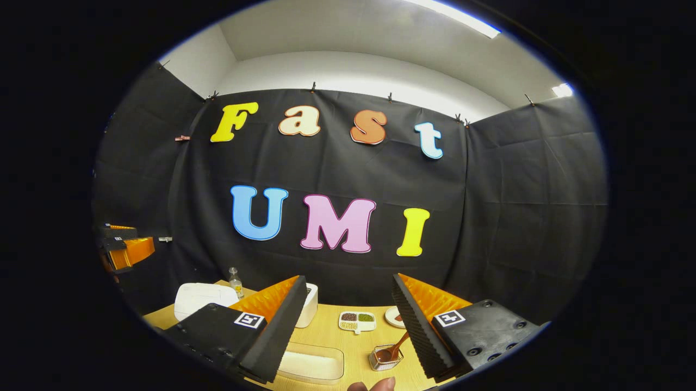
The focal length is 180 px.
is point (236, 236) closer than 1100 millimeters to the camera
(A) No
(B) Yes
(B) Yes
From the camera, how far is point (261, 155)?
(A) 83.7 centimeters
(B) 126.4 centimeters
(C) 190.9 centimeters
(A) 83.7 centimeters
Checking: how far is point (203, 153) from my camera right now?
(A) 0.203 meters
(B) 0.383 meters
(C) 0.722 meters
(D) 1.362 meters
(C) 0.722 meters
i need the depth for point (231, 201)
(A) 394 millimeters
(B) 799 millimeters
(B) 799 millimeters
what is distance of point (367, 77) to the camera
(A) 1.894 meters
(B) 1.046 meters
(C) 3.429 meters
(B) 1.046 meters
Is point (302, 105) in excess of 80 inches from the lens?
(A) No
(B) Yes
(A) No
